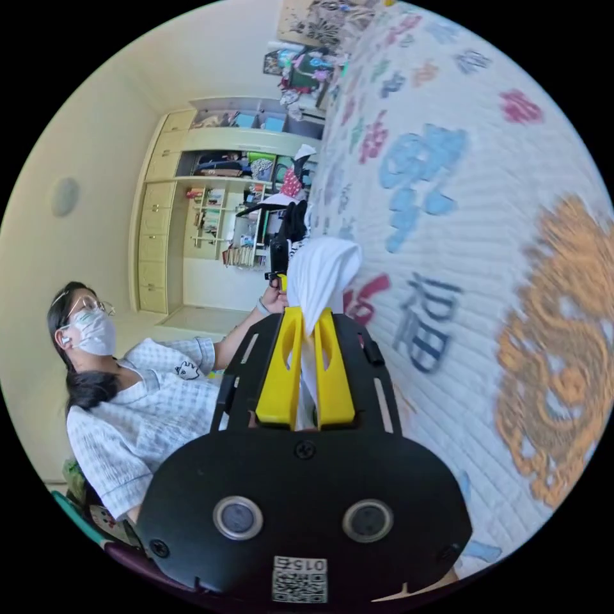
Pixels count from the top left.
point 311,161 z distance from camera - 198 centimetres
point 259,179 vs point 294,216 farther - Point 259,179
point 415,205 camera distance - 16 centimetres
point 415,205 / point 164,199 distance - 323 centimetres
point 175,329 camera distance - 212 centimetres
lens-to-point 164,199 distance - 184 centimetres
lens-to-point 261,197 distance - 226 centimetres
